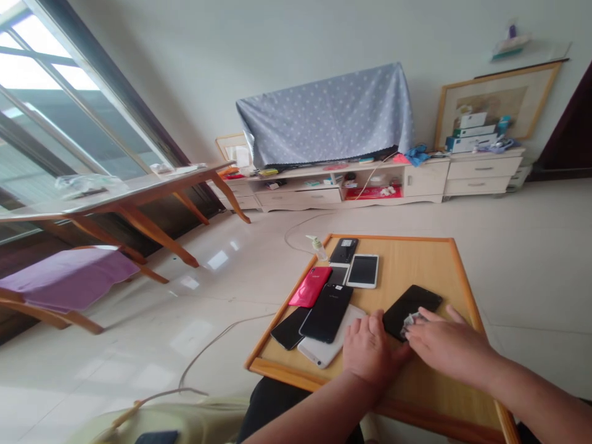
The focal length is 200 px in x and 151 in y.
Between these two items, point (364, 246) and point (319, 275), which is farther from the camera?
point (364, 246)

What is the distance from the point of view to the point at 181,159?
252.4cm

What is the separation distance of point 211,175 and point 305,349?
6.268 ft

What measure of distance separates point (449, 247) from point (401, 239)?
0.484 ft

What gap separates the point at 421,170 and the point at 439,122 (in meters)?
0.538

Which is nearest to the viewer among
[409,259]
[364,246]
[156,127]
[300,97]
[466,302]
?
[466,302]

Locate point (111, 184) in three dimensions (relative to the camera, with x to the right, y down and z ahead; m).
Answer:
(-1.425, -0.385, 1.924)

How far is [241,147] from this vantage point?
487.1 cm

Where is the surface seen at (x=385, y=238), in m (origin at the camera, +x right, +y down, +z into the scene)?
(0.319, 0.078, 0.643)

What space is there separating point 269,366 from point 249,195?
2180 millimetres

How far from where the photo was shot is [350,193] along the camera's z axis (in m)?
2.041

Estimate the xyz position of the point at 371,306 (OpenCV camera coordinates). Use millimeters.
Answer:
(176, 259, 421)

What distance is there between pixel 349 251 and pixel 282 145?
5.471 feet

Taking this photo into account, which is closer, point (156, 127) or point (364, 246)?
point (364, 246)

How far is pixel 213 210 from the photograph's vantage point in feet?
9.660

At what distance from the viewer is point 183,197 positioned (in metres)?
2.410

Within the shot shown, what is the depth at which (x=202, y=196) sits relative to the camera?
110.44 inches

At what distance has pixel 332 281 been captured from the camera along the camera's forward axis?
0.513 meters

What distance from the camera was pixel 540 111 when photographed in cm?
113.7

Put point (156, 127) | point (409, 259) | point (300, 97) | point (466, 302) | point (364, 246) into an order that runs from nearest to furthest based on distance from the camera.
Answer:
1. point (466, 302)
2. point (409, 259)
3. point (364, 246)
4. point (300, 97)
5. point (156, 127)

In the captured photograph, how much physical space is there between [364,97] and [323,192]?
982mm

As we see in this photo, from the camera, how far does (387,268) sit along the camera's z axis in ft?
1.692
